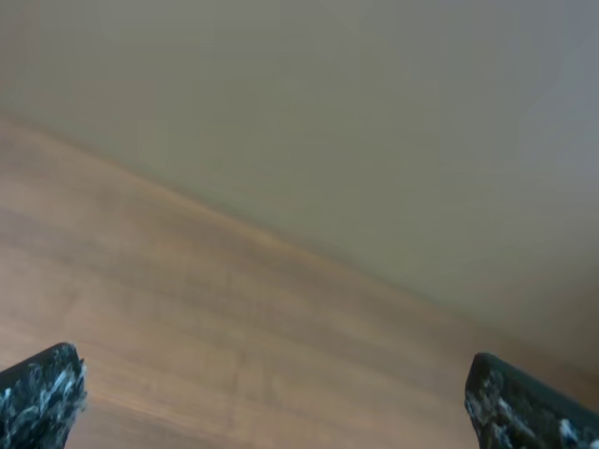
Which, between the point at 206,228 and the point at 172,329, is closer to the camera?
the point at 172,329

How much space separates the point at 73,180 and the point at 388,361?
46.9 cm

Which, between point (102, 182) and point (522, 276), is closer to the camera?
point (102, 182)

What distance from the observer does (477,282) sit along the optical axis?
0.746 m

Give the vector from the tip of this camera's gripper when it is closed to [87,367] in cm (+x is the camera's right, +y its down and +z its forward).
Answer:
(-16.0, 7.7, 21.1)

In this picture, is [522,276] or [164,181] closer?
[164,181]

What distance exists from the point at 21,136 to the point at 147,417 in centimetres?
44.0

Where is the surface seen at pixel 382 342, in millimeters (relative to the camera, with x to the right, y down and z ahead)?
(113, 162, 560)

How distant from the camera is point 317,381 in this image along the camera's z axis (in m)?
0.429

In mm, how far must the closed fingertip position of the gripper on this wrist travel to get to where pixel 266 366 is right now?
333

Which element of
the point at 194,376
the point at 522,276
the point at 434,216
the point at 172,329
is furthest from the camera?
the point at 522,276

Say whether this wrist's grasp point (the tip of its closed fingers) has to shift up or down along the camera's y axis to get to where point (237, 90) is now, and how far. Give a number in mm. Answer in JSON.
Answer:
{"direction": "up", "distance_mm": 222}

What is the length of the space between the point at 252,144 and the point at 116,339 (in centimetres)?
35.1

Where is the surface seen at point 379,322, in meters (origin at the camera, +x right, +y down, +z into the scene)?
(0.118, 0.145, 0.603)

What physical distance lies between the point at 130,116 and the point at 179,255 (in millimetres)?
231

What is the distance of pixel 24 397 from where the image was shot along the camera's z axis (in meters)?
0.072

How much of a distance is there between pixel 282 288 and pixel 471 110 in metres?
0.374

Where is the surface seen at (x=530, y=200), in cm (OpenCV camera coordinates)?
(37.6, -4.0, 67.3)

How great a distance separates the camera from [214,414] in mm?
330

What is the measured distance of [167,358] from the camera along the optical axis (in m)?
0.352

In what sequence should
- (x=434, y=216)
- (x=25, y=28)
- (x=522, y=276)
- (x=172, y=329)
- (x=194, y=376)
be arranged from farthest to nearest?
1. (x=522, y=276)
2. (x=434, y=216)
3. (x=25, y=28)
4. (x=172, y=329)
5. (x=194, y=376)

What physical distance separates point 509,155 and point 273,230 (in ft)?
1.261

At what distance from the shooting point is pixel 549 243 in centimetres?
71.5

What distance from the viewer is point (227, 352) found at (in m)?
0.397

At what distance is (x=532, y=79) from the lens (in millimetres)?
582

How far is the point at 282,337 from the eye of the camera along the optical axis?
459 mm

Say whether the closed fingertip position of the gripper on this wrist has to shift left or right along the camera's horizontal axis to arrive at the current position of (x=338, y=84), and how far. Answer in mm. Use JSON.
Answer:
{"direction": "right", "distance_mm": 59}
